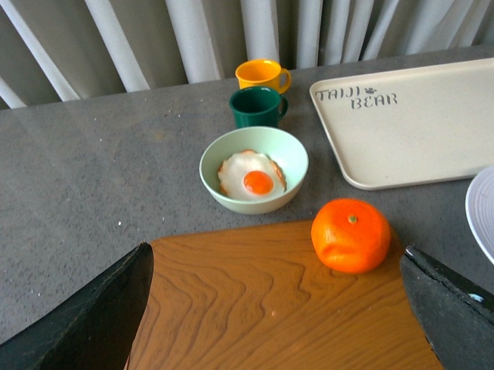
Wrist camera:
the orange side-to-side offset: right: 3.4 inches
sideways alignment to the white ridged plate located at (479, 204): right: 9.5 inches
fingertips to the orange along approach axis: 5.6 inches
